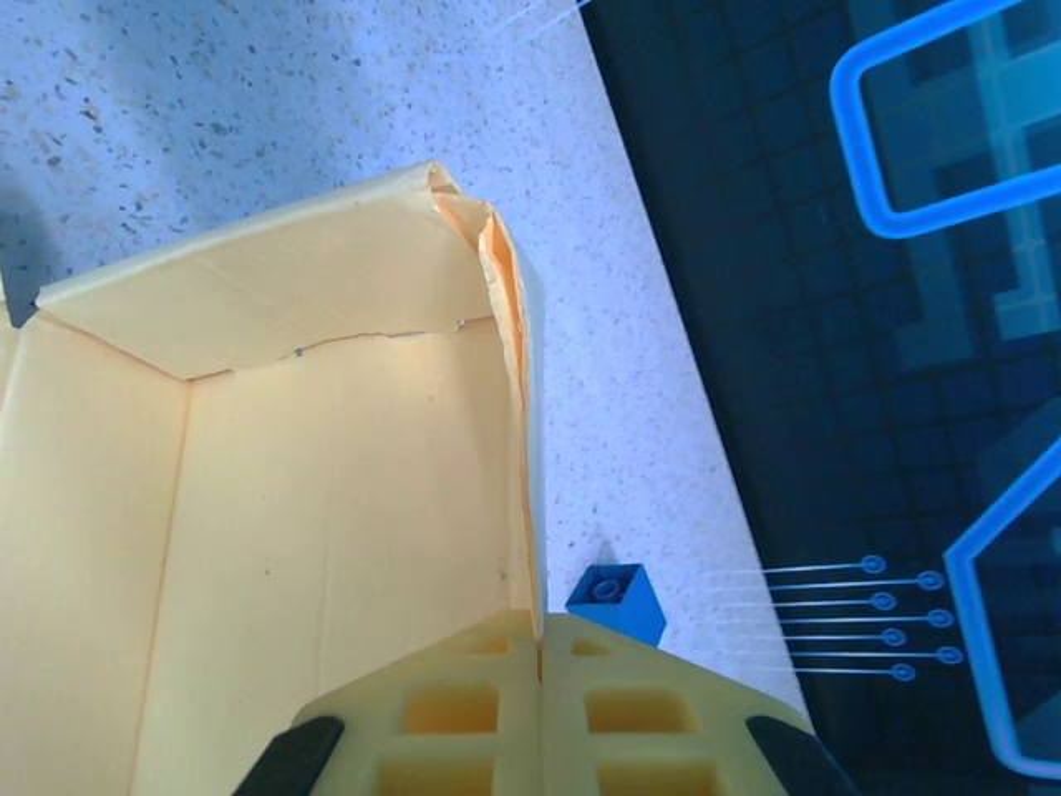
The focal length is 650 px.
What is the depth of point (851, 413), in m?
0.512
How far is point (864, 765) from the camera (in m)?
0.620
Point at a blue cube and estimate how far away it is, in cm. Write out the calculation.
Location: (614, 596)
Edge pixels: (581, 579), (663, 612)
Apparent size = sqrt((663 - 581)^2 + (612 - 579)^2) = 88 px
Real size: about 4.4 cm
Depth = focal length * real size / apparent size = 650 * 4.4 / 88 = 32.5 cm
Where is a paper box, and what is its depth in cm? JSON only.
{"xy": [271, 460], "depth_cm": 15.0}
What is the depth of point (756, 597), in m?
0.546
